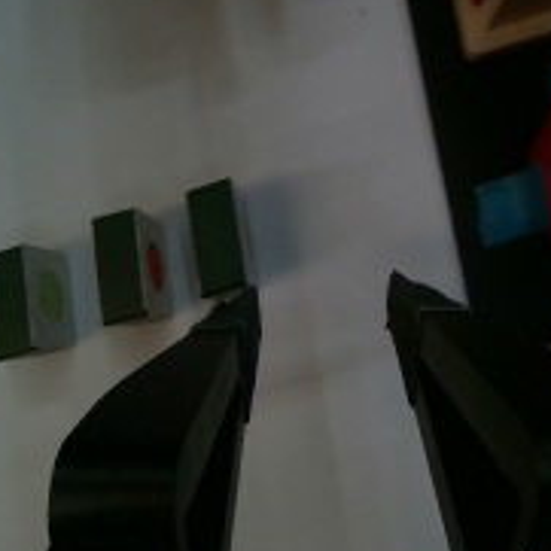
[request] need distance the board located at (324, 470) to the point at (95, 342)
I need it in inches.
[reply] 4.9 inches
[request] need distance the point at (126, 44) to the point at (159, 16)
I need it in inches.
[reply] 0.8 inches
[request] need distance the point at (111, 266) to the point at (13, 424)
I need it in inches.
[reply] 3.7 inches
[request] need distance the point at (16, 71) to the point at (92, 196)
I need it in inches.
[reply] 2.8 inches
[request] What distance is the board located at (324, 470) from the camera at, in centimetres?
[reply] 23.3 centimetres
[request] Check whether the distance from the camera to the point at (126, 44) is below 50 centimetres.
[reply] yes
